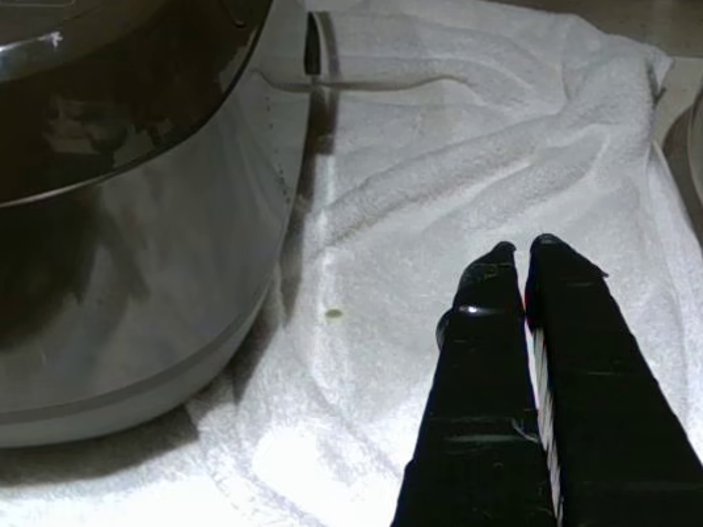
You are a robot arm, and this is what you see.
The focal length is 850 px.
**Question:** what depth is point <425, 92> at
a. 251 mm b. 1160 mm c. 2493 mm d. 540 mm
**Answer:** d

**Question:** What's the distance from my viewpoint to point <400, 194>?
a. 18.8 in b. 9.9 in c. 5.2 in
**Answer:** a

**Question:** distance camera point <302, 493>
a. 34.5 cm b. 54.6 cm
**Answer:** a

